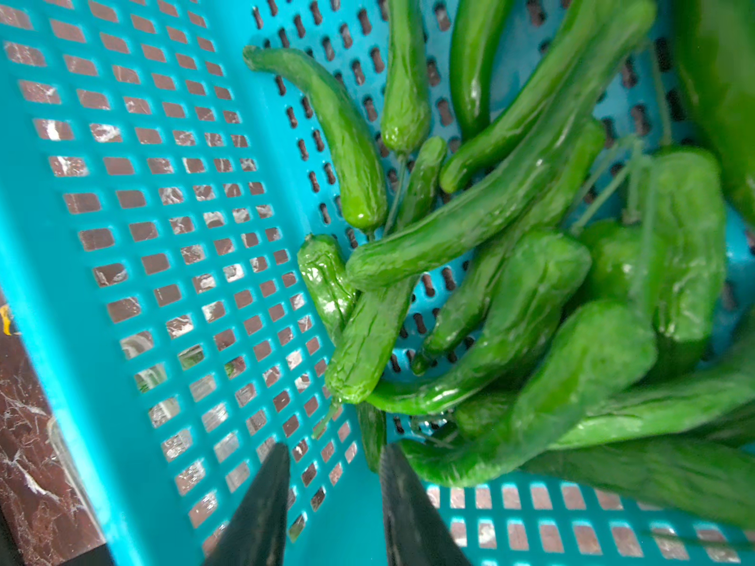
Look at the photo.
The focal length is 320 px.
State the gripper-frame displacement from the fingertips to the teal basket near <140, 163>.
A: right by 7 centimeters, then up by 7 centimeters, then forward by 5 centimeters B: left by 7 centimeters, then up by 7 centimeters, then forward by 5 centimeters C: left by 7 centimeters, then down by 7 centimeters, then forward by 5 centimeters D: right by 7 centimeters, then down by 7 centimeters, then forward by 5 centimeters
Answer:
B: left by 7 centimeters, then up by 7 centimeters, then forward by 5 centimeters
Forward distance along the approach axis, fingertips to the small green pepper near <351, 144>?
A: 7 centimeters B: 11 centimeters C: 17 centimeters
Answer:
A: 7 centimeters
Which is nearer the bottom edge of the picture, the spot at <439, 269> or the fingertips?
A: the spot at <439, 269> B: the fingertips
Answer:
B: the fingertips
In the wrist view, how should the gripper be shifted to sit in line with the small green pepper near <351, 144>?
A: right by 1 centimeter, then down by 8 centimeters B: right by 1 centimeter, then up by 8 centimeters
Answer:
B: right by 1 centimeter, then up by 8 centimeters
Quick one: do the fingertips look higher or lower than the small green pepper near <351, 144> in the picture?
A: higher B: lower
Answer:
B: lower
